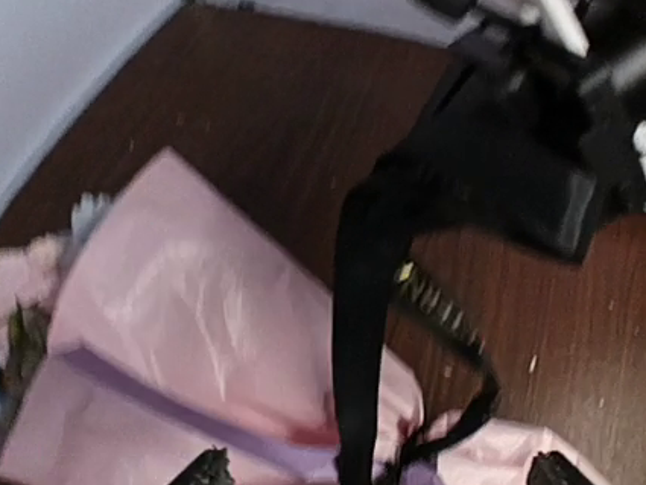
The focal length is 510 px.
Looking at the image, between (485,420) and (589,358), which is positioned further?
(589,358)

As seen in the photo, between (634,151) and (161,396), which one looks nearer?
(634,151)

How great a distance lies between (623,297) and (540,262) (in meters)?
0.083

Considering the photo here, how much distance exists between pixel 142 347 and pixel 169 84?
1.252ft

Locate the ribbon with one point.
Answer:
[362,321]

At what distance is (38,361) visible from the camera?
0.292 metres

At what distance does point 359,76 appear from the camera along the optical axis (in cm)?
54.7

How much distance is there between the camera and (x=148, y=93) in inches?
21.59

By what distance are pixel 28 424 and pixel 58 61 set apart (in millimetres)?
412

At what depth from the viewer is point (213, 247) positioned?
312 millimetres

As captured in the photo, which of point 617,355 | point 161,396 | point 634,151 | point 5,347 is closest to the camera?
point 634,151

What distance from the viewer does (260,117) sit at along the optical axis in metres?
0.516

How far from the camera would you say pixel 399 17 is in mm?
638

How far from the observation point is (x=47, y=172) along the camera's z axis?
0.492 meters

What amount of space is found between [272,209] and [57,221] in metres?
0.217

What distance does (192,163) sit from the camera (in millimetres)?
486

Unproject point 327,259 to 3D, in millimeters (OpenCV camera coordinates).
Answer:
(4, 14, 422)

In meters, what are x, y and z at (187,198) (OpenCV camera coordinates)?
(-0.094, -0.030, 0.347)
